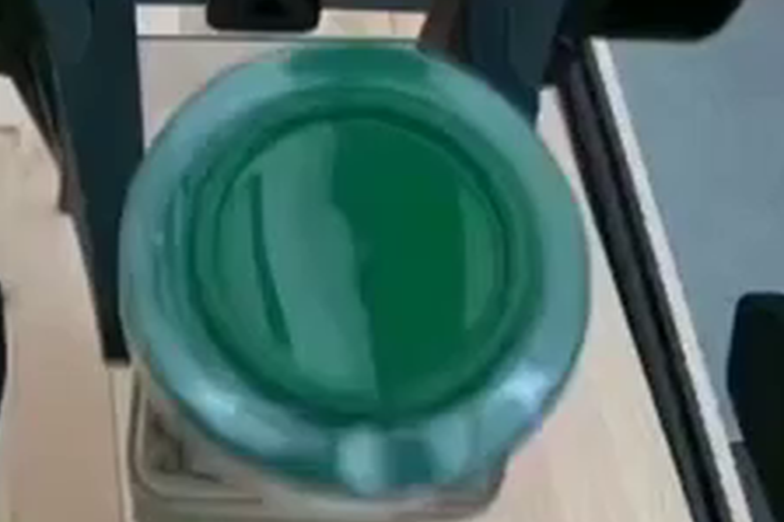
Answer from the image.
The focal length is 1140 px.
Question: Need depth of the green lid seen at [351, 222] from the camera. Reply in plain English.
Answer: In camera coordinates, the green lid seen at [351, 222] has a depth of 10.8cm.

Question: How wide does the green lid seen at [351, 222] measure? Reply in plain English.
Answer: The breadth of the green lid seen at [351, 222] is about 4.3cm.

